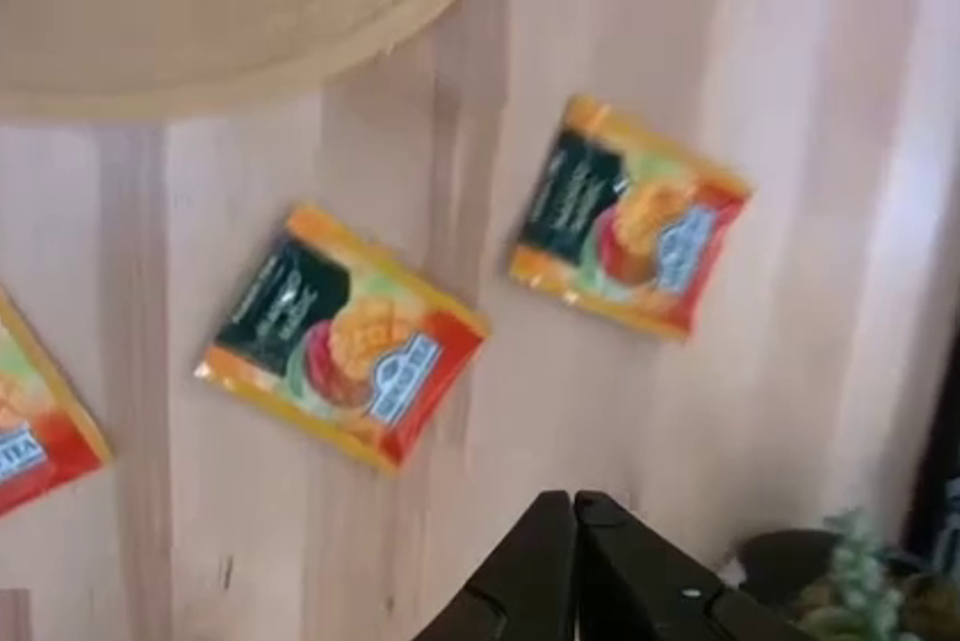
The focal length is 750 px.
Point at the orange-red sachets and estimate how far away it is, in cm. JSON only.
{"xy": [343, 336], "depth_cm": 24.9}
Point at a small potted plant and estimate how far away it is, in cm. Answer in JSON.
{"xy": [885, 605], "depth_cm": 26.1}
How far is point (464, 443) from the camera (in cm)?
27.4
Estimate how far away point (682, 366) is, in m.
0.29
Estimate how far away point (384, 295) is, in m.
0.25
